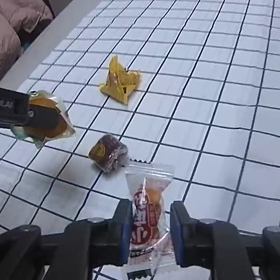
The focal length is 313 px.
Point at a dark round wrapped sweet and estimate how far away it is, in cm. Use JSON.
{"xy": [108, 152], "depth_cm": 31.6}
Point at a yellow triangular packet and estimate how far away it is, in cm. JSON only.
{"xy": [120, 81], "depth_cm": 38.3}
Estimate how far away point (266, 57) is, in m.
0.408
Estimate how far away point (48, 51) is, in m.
0.529
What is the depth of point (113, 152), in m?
0.315
